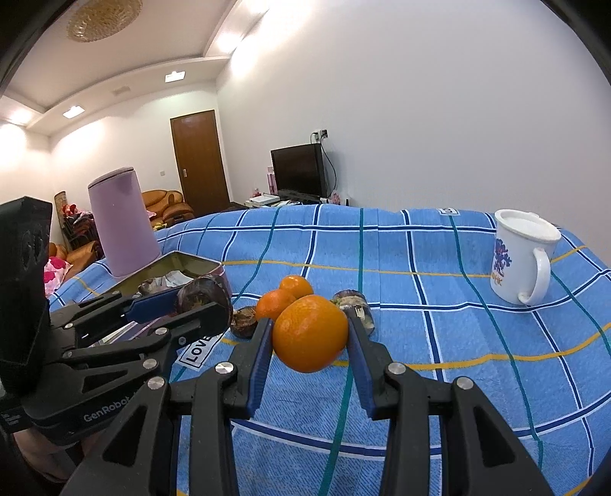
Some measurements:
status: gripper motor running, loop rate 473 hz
Question: What distance separates point (353, 208) from the camera? Measure in cm. Answer in JSON.
Answer: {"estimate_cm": 38.9}

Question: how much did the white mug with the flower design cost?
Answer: i can't tell what the mug cost from a photo.

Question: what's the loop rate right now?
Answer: the loop rate is 473 hz.

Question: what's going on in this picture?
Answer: a black gripper is holding an orange fruit over a table with a blue patterned cloth, with a white mug, a lilac container and more fruit around it, in a room with a tv and a wooden door.

Question: From the camera, how far is the peeling dark fruit located at (353, 301)? Measure in cm. Answer in JSON.
Answer: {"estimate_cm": 21.1}

Question: I'd like the distance from the camera to the tall lilac container located at (122, 225). Measure in cm. Answer in JSON.
Answer: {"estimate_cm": 35.7}

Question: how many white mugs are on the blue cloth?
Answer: just one

